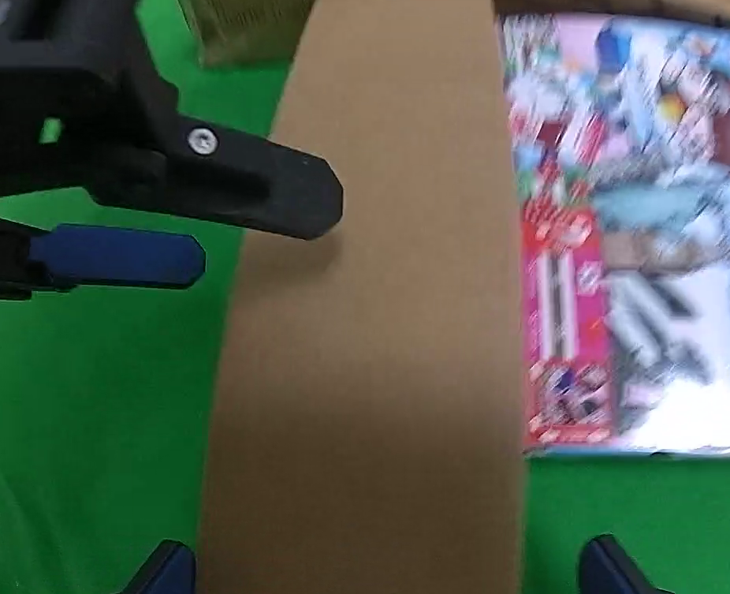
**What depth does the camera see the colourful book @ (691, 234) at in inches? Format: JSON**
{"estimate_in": 6.8}

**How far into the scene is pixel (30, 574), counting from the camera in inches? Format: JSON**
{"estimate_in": 7.6}

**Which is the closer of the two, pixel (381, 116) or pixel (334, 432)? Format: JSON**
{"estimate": "pixel (334, 432)"}

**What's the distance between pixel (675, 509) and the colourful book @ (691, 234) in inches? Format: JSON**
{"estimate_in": 4.5}

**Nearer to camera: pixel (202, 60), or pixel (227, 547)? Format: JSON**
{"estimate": "pixel (227, 547)"}

